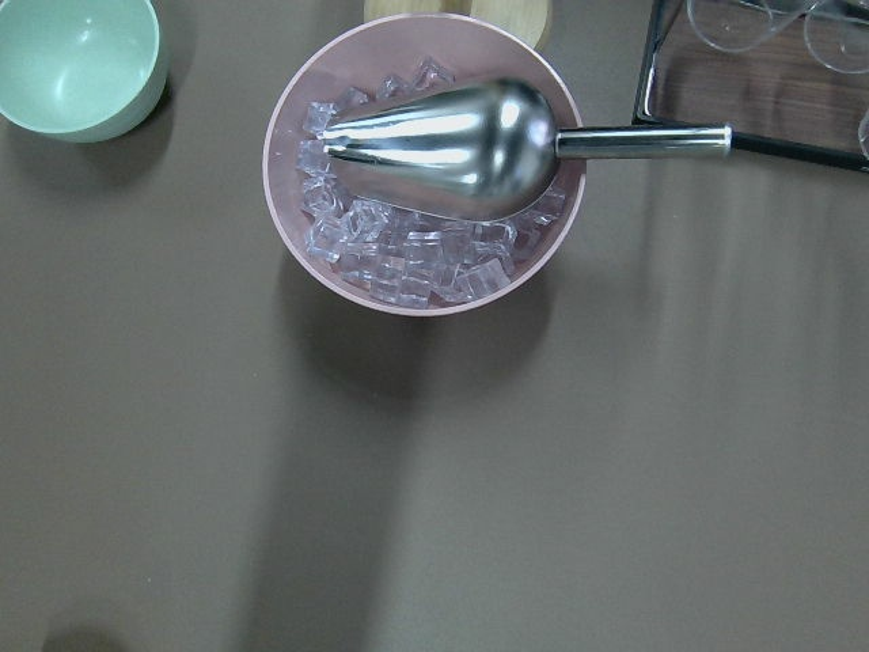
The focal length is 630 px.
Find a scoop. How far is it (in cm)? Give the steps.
Pixel: (471, 150)
Edges: (514, 80), (539, 195)
Span in the image = √((539 − 514)² + (195 − 80)²) = 118 px
Real span ≈ 6.9 cm
Depth = focal length × real span / span in the image = 630 × 6.9 / 118 = 36.8 cm
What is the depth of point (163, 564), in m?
0.433
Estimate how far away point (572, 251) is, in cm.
46.6
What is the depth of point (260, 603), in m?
0.426
